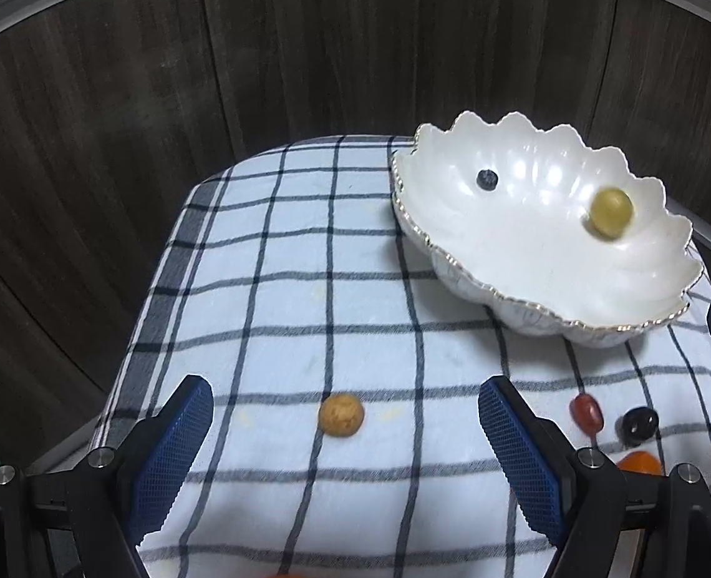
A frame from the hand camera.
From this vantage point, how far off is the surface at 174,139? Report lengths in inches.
18.1 in.
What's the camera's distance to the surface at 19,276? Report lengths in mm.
373 mm.
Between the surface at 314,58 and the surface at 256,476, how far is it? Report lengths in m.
0.590 m.
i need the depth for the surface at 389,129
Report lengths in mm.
768 mm.
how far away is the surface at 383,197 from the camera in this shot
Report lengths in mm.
380 mm.
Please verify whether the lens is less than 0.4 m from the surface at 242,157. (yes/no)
No.
